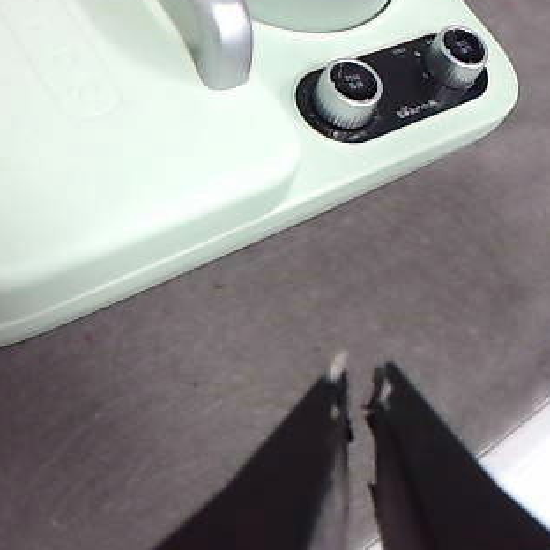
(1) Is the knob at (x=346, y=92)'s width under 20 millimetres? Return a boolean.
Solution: False
